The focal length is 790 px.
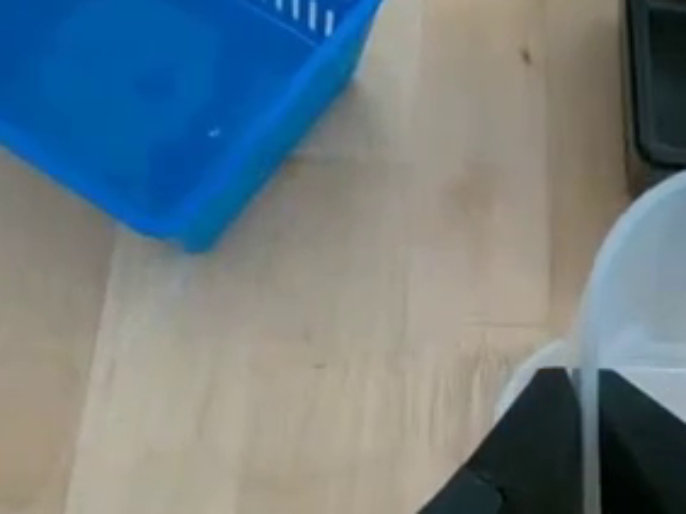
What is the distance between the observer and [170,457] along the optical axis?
23.7cm

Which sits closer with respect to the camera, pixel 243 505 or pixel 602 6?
pixel 243 505

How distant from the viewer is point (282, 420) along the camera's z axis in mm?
239

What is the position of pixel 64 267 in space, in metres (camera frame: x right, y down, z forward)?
(-0.083, 0.003, 0.260)

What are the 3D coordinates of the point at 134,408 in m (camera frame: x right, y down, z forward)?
(-0.059, 0.044, 0.243)

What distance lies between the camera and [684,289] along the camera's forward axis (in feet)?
0.475

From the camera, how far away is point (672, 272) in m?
0.141

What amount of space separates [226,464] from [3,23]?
0.559 feet

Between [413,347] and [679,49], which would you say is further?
[679,49]

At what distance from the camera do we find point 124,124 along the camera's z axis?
27.7 cm

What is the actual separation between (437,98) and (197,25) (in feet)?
0.289

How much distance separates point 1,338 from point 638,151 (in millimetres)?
196

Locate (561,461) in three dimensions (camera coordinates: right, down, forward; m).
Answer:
(0.021, 0.020, 0.073)

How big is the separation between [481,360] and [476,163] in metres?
0.069

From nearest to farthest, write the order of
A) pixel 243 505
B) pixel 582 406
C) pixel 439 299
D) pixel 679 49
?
pixel 582 406, pixel 243 505, pixel 439 299, pixel 679 49

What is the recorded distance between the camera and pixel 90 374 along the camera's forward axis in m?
0.247

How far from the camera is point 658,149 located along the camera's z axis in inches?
8.42

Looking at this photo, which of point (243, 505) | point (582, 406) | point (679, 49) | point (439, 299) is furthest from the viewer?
point (679, 49)

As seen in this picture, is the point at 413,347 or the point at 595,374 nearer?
the point at 595,374

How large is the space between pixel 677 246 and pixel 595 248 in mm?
122

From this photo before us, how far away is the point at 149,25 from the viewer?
0.292 m

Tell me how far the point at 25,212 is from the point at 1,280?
0.023 metres

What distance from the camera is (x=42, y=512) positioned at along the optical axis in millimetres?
233
